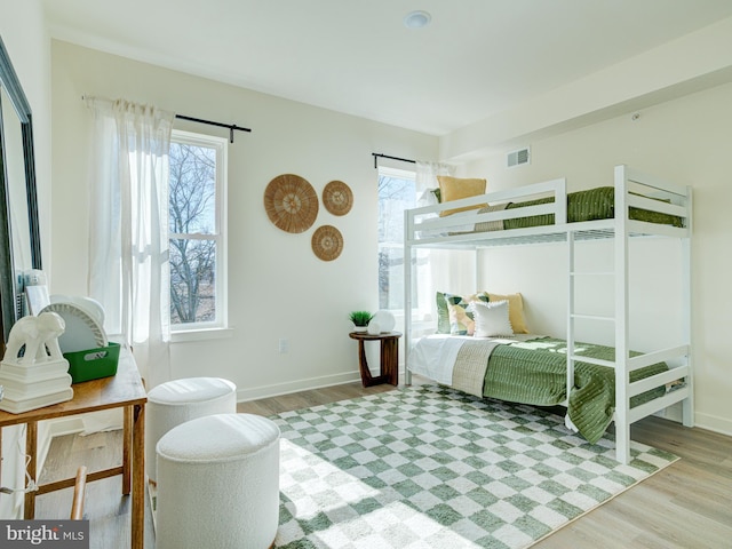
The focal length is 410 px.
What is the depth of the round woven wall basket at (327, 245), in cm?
387.7
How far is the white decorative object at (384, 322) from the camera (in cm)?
383.5
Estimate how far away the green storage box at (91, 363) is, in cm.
139.6
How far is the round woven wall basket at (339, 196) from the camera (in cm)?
393.4
